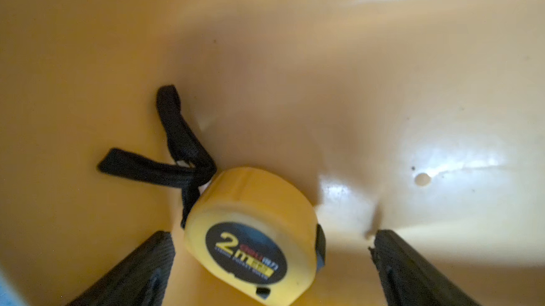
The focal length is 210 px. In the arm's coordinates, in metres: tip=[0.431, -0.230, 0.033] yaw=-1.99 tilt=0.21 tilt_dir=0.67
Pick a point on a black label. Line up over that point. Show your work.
Black label: pixel (242, 250)
Spot straight below the gripper: (268, 245)
Offset right in the image ≈ -0.010 m
Offset up in the image ≈ 0.003 m
Image right, in the arm's axes = (cos(yaw), sin(yaw)) = (cos(-1.99), sin(-1.99)) = (-0.407, -0.913)
Image up, in the arm's axes = (-sin(yaw), cos(yaw)) = (0.913, -0.407)
Move = offset right × image right + offset up × image up = -0.010 × (-0.407, -0.913) + 0.003 × (0.913, -0.407) = (0.007, 0.008) m
New position = tip + move = (0.431, -0.230) + (0.007, 0.008) = (0.438, -0.222) m
Length of the move = √(0.007² + 0.008²) = 0.011 m
Lined up before moving (within 0.02 m)? 0.011 < 0.02, so yes
